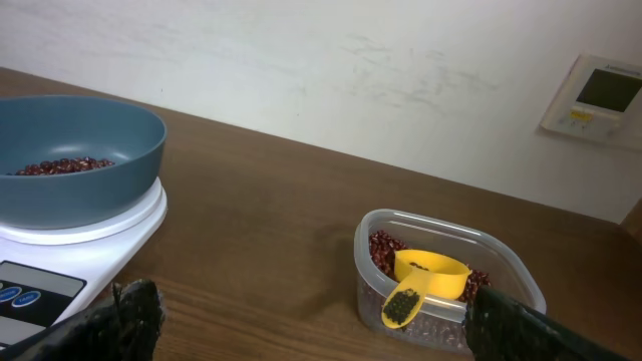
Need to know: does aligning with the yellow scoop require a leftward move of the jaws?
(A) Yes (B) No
B
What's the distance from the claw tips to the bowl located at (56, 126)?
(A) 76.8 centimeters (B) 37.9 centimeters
B
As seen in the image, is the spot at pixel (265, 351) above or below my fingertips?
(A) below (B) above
A
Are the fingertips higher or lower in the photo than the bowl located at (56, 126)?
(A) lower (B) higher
A
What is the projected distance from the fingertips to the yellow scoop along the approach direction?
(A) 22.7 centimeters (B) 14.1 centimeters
B
